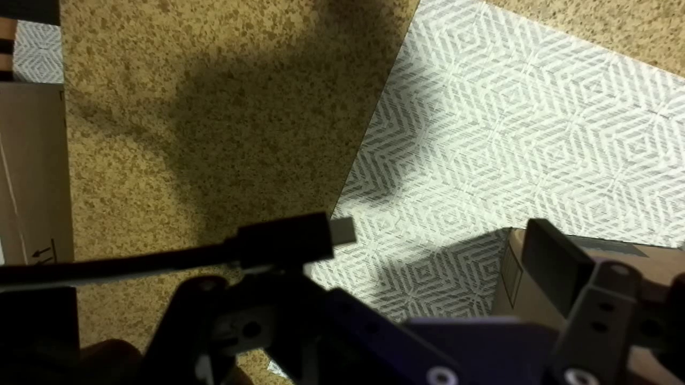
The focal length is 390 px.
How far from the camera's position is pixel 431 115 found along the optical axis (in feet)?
1.279

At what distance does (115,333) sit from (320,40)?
46.5cm

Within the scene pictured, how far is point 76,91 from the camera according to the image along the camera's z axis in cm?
44.7

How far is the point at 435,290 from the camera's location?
0.439 m

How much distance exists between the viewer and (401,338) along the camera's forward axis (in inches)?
3.13

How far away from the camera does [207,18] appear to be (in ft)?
1.325

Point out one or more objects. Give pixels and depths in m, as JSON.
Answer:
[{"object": "patterned mat", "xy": [546, 134], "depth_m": 0.379}]

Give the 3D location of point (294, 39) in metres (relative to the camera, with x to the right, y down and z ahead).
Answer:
(-0.051, -0.154, 0.394)

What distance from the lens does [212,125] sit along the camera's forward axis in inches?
16.92

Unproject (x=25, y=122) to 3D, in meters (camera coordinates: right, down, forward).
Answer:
(-0.399, -0.089, 0.491)

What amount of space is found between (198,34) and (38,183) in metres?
0.308

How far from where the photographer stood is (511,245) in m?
0.375

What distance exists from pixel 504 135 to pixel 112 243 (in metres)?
0.476

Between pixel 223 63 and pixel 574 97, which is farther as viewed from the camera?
pixel 223 63

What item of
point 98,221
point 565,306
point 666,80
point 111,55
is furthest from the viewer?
point 98,221

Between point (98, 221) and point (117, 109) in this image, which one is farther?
point (98, 221)

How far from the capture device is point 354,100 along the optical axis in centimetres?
39.7

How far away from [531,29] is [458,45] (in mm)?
65
